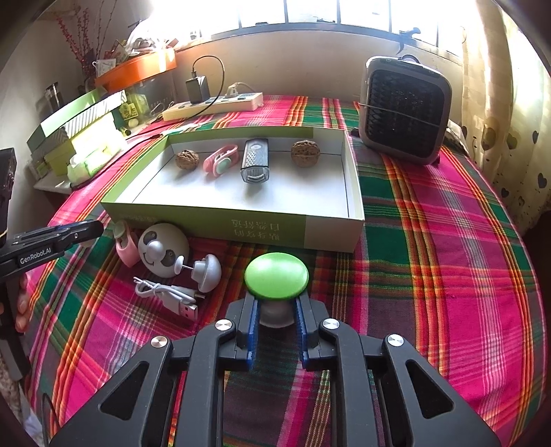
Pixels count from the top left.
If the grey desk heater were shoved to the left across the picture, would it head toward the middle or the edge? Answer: the middle
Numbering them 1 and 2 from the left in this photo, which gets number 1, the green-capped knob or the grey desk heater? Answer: the green-capped knob
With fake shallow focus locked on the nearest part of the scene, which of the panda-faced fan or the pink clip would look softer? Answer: the pink clip
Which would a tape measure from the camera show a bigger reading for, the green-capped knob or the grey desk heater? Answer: the grey desk heater
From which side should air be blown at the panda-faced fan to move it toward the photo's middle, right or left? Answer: left
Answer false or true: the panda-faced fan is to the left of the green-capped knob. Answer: true
